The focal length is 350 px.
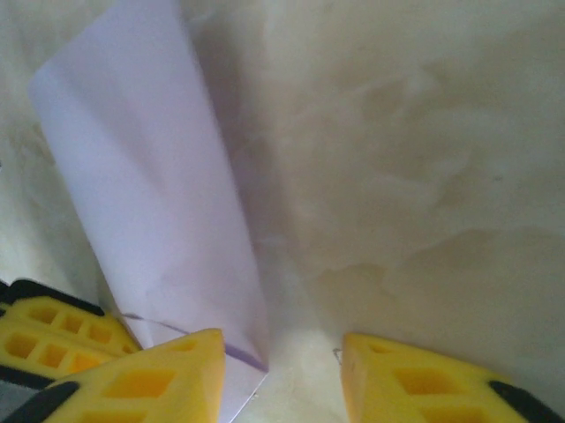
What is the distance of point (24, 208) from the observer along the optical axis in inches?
7.93

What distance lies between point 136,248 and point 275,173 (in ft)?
0.248

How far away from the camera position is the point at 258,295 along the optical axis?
10.5 cm

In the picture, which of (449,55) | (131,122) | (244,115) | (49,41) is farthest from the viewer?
(49,41)

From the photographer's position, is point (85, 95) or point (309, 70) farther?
point (85, 95)

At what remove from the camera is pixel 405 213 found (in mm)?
74

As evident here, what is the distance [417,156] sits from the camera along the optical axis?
0.070 metres

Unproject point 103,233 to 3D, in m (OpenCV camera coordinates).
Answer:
(-0.076, 0.008, 0.146)

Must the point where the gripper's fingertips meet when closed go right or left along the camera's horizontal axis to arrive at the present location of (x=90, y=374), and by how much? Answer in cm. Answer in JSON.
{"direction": "left", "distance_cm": 3.8}

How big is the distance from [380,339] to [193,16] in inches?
3.83

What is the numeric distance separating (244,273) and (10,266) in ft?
0.749

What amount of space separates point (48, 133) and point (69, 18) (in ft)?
0.158

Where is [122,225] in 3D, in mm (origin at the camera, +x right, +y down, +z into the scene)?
(-64, 4, 137)

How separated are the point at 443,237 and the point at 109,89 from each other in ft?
0.376

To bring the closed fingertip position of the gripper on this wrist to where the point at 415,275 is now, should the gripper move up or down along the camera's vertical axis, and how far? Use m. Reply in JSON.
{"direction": "up", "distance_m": 0.022}

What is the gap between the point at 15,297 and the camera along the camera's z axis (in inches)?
5.62

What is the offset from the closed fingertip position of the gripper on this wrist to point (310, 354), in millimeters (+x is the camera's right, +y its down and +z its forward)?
(7, 5, 6)

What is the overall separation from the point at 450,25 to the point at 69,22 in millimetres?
135

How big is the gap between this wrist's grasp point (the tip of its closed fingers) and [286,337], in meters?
0.010

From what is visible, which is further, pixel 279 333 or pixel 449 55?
pixel 279 333

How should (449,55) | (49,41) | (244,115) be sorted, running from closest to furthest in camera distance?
(449,55), (244,115), (49,41)

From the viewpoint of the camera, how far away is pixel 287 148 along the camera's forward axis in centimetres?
8.7

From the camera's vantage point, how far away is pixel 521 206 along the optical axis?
61mm

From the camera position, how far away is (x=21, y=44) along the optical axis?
0.508ft

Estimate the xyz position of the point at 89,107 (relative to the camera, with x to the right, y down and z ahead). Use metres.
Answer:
(-0.072, -0.040, 0.128)

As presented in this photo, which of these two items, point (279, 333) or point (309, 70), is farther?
point (279, 333)

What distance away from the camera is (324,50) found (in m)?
0.075
